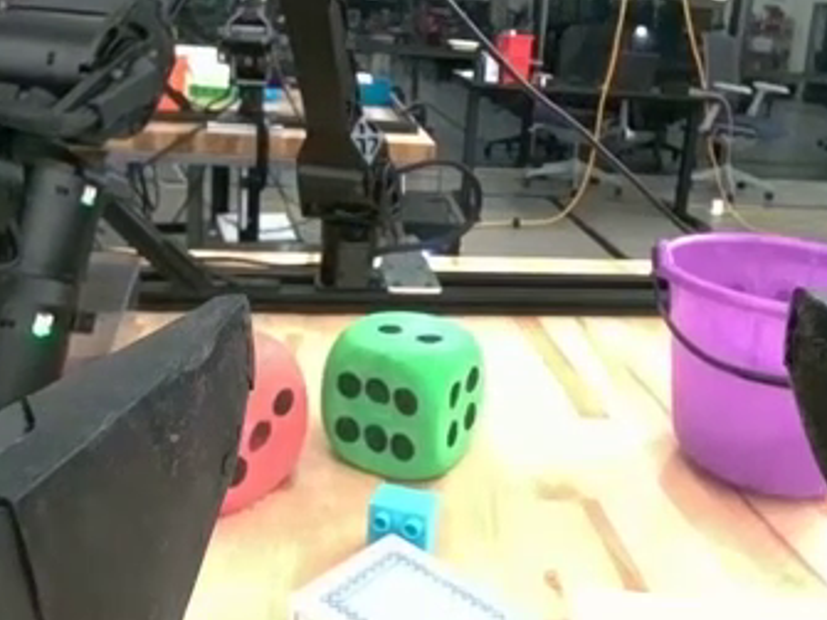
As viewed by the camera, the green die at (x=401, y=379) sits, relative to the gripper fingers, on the left.
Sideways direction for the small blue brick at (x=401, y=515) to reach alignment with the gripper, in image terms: right.
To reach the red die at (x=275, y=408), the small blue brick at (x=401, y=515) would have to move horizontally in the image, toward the left.
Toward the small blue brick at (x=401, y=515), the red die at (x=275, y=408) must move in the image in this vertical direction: down.
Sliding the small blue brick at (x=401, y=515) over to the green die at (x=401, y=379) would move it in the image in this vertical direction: up.
